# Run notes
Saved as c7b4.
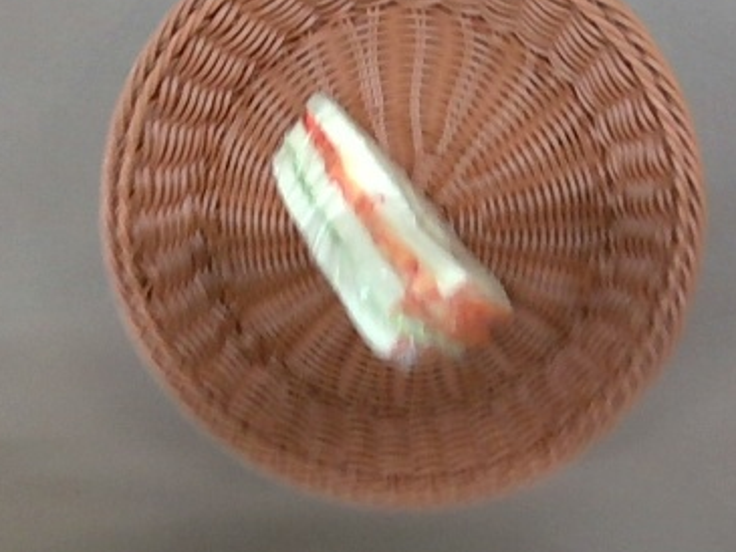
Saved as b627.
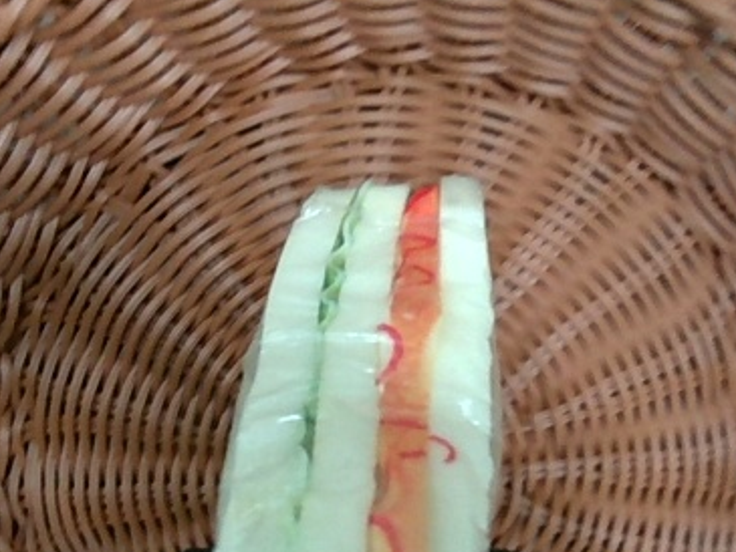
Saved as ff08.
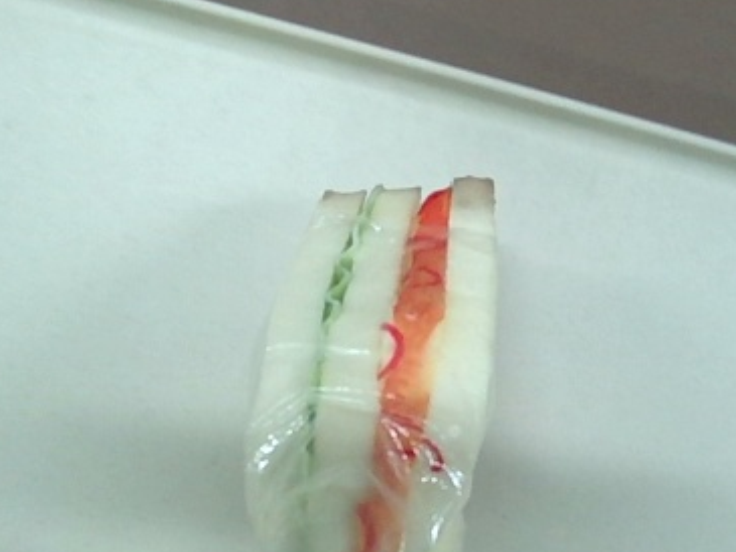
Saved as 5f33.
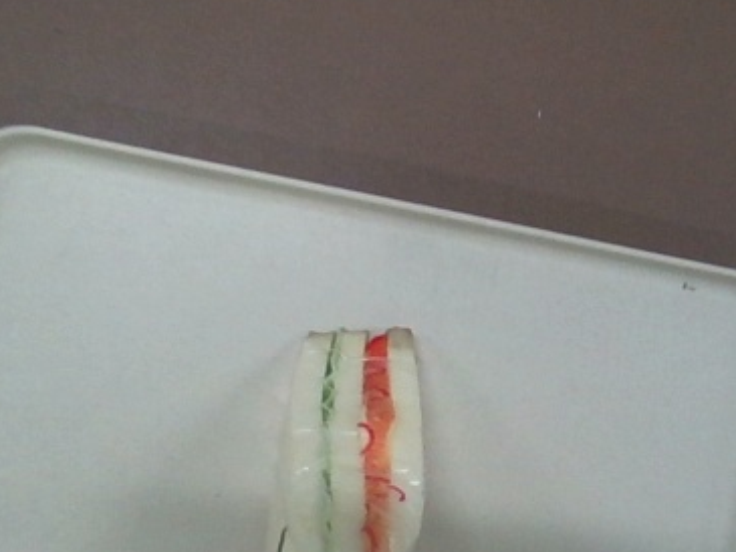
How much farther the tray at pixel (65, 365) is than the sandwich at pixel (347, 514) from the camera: 71 mm.
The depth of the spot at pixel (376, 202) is 342 mm.
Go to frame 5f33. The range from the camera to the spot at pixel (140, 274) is 337 mm.
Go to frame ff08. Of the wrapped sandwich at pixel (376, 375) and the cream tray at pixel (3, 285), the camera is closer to the wrapped sandwich.
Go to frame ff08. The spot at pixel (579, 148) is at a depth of 261 mm.
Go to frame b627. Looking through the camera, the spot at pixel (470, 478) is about 140 mm away.
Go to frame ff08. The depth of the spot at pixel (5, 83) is 247 mm.
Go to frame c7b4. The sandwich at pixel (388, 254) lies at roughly 325 mm from the camera.
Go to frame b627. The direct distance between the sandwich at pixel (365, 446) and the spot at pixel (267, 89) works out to 119 mm.
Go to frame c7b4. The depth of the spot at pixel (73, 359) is 471 mm.
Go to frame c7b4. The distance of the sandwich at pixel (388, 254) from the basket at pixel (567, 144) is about 139 mm.
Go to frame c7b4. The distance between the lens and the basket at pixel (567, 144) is 407 mm.
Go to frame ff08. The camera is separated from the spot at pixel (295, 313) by 172 mm.
